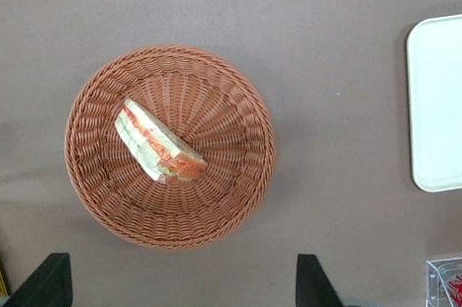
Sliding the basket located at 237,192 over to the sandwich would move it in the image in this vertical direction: up.
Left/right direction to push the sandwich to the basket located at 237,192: right.
